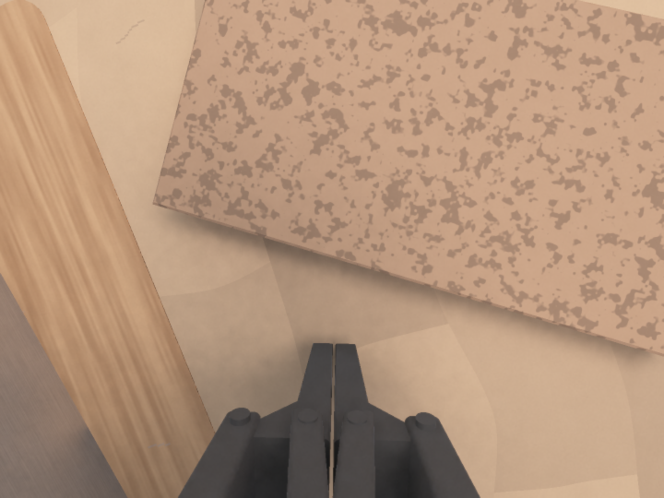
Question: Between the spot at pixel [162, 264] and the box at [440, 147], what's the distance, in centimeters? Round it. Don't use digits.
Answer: ten centimetres

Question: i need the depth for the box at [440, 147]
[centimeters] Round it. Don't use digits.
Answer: twelve centimetres

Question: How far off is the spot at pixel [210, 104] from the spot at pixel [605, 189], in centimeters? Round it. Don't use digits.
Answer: eleven centimetres

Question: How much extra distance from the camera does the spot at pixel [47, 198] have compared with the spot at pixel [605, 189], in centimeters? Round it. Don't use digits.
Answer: four centimetres

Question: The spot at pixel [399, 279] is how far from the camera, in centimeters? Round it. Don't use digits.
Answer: fourteen centimetres

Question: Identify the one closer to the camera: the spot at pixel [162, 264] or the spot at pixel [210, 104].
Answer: the spot at pixel [210, 104]

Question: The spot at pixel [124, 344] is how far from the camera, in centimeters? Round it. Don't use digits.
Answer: fifteen centimetres

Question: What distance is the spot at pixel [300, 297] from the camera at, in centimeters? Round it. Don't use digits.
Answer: fifteen centimetres

